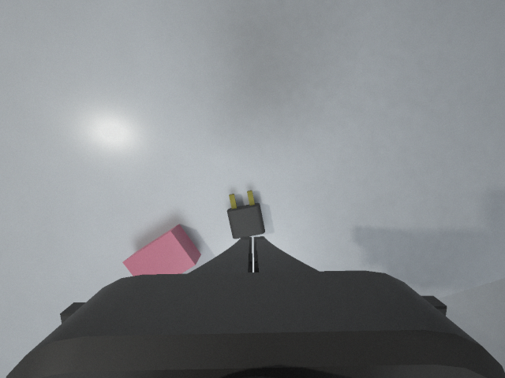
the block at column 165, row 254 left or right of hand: left
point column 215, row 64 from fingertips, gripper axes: 4 cm to the left, 16 cm up and 13 cm forward
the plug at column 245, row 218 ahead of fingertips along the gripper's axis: 11 cm
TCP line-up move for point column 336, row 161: 10 cm to the right and 5 cm up
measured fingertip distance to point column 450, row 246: 29 cm
